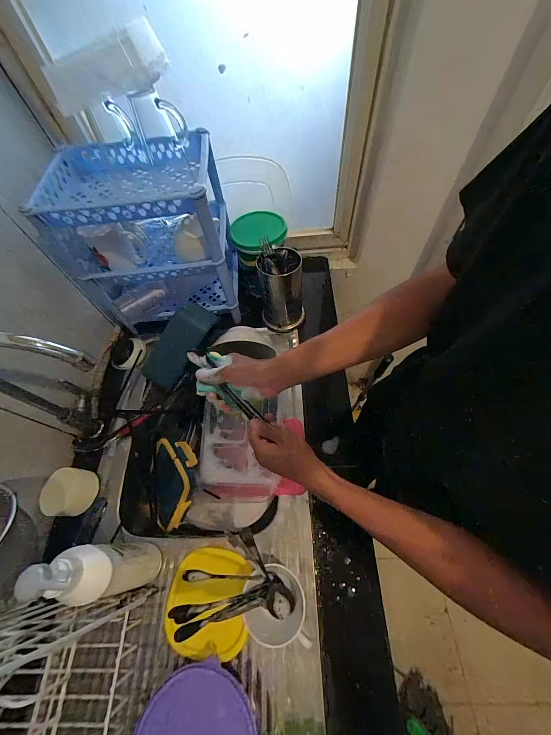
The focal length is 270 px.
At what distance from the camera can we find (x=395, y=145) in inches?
24.04

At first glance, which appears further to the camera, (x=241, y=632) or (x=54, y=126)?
(x=54, y=126)

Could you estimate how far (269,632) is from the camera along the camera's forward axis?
1.307 feet

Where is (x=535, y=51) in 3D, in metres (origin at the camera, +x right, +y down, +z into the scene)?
(0.399, -0.485, 0.421)

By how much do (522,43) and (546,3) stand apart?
3.8 cm

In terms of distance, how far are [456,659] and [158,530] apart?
1.205 metres

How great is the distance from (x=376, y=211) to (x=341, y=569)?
80.7 centimetres

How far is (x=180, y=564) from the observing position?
46.8cm

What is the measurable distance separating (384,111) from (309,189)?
0.735ft

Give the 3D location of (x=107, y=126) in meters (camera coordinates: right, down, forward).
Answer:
(-0.291, -0.417, 0.475)

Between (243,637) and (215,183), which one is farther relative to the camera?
(215,183)

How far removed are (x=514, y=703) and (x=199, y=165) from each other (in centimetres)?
181.0

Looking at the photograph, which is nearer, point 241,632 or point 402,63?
point 241,632

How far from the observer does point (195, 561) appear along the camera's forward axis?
0.470 m

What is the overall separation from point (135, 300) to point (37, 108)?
0.374 meters

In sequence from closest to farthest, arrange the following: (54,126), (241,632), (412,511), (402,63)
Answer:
(412,511) → (241,632) → (402,63) → (54,126)

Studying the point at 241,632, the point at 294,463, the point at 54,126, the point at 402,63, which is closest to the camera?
the point at 294,463

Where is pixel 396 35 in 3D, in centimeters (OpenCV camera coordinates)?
(19.7, -54.2, 44.8)

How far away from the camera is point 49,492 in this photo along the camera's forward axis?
487mm

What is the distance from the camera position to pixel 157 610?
1.530 feet

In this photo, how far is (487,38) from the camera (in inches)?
19.14

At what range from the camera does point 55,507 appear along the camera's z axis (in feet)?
1.572

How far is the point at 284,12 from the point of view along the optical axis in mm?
431
